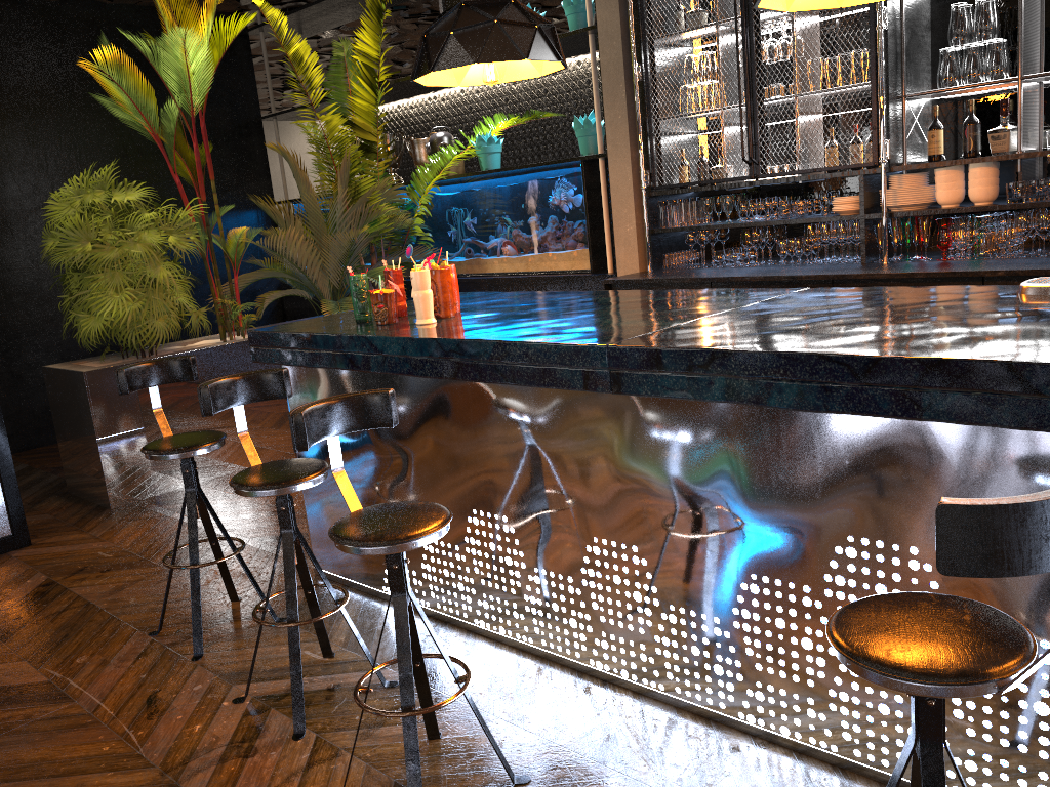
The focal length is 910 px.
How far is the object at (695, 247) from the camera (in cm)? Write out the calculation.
Edges: (697, 231), (695, 266)
Physical size ~ 22.5 cm
Size in pixels = sqrt((697 - 695)**2 + (266 - 231)**2) = 35 px
Distance = focal length * physical size / size in pixels = 910 * 22.5 / 35 = 585.0 cm
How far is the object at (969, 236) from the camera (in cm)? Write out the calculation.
Edges: (970, 214), (970, 258)
Physical size ~ 23.1 cm
Size in pixels = 258 - 214 = 44 px
Distance = focal length * physical size / size in pixels = 910 * 23.1 / 44 = 477.8 cm
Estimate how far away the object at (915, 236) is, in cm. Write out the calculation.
Edges: (915, 216), (915, 257)
Physical size ~ 22.7 cm
Size in pixels = 257 - 216 = 41 px
Distance = focal length * physical size / size in pixels = 910 * 22.7 / 41 = 503.8 cm
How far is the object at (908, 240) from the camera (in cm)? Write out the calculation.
Edges: (908, 216), (906, 257)
Physical size ~ 22.4 cm
Size in pixels = sqrt((908 - 906)**2 + (257 - 216)**2) = 41 px
Distance = focal length * physical size / size in pixels = 910 * 22.4 / 41 = 497.2 cm
